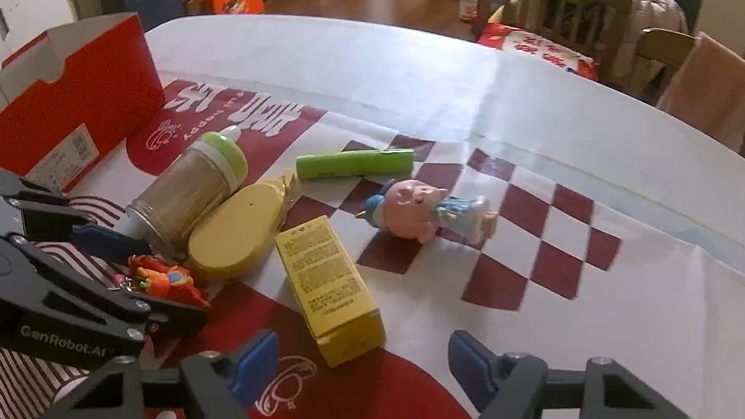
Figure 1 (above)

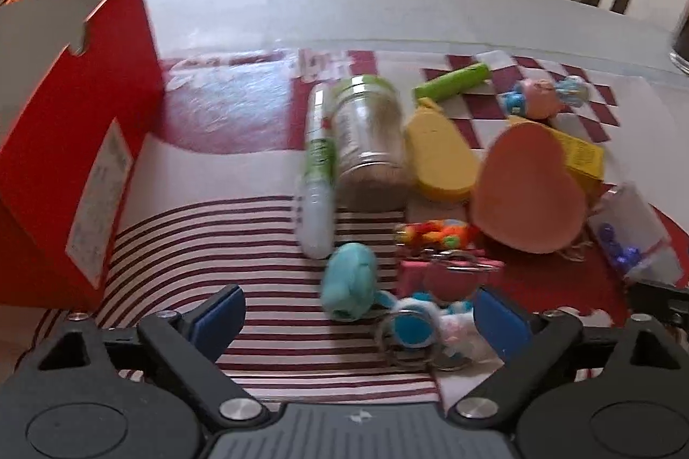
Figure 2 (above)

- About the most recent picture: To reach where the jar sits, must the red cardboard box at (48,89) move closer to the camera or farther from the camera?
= farther
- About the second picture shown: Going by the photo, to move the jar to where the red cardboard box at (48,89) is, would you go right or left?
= left
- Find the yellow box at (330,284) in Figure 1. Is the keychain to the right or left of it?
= left
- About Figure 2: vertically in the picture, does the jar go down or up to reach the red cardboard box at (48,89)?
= up
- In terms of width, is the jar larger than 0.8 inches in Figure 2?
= Yes
